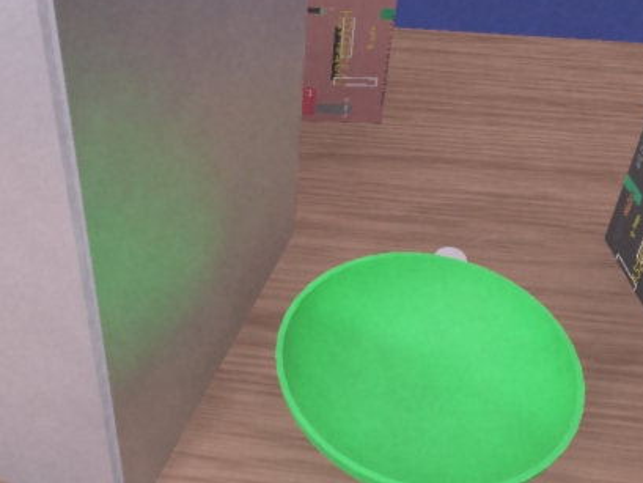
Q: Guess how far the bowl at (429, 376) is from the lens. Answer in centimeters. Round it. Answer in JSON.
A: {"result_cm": 50}
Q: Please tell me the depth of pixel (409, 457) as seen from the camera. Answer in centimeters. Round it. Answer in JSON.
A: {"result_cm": 46}
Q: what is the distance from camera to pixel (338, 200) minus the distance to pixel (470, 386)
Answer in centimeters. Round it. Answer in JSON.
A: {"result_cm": 10}
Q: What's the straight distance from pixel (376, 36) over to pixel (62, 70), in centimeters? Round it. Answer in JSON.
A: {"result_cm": 37}
